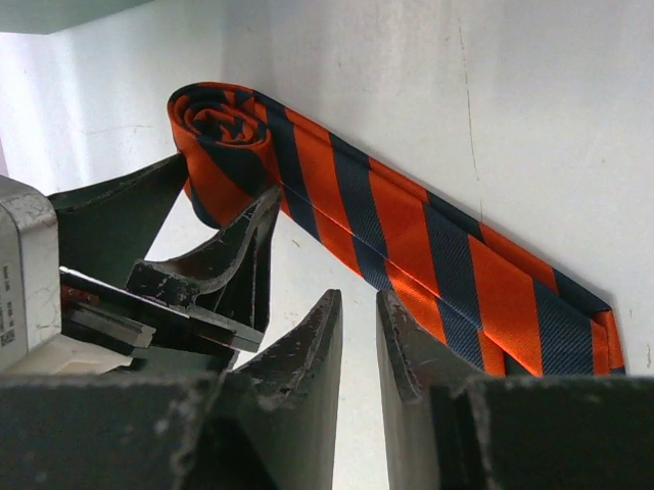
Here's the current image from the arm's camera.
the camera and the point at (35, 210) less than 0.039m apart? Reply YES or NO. NO
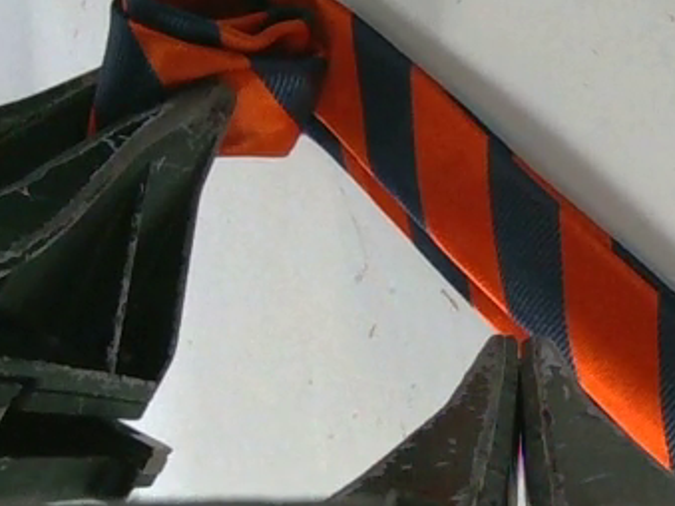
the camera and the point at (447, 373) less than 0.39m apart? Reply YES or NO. YES
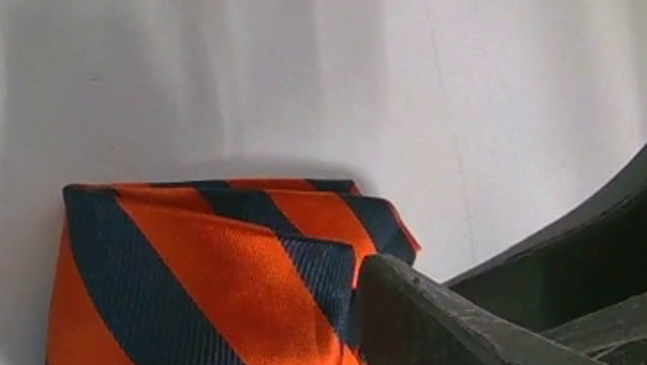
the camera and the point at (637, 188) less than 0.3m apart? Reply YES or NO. YES
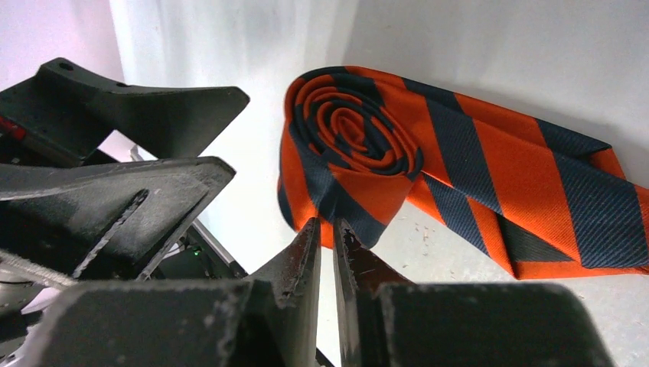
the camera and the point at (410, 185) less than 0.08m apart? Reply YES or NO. NO
